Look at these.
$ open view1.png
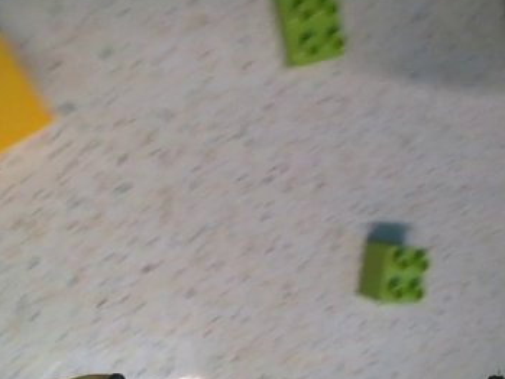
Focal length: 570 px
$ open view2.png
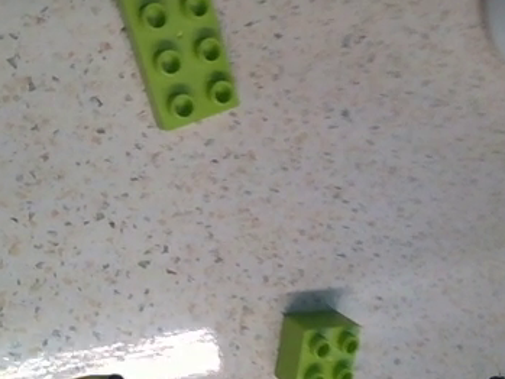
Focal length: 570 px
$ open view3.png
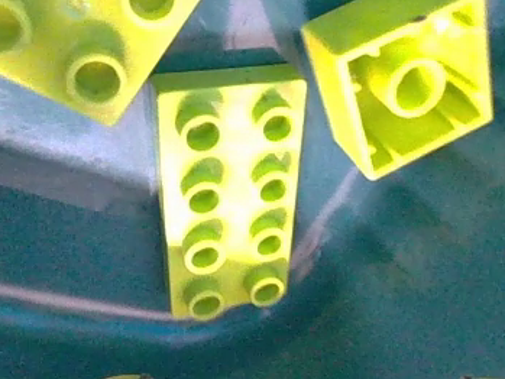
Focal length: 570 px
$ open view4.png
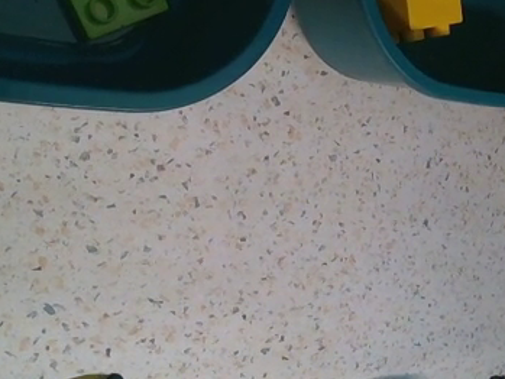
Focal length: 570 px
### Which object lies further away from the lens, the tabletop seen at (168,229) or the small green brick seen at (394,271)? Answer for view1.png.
My answer is the small green brick.

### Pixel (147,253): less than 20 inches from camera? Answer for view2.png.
yes

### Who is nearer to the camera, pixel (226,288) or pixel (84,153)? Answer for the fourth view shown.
Pixel (84,153) sits closer.

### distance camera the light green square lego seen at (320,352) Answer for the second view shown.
Looks like 9.9 inches.

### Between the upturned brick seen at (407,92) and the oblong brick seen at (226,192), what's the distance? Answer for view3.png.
Around 1.8 inches, point to point.

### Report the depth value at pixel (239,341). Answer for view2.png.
That's 10.0 inches.

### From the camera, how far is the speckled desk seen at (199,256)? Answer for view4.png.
9.4 inches.

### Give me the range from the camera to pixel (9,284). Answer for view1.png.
Around 8.6 inches.

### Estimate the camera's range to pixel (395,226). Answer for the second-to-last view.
The camera is 5.9 inches from pixel (395,226).

